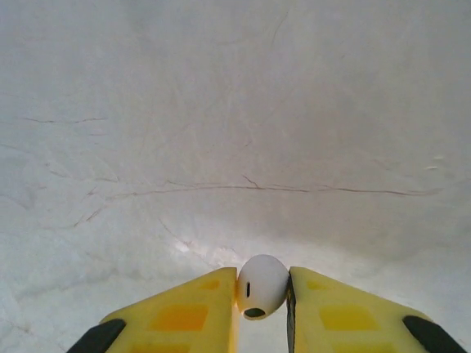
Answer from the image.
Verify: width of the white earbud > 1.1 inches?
nope

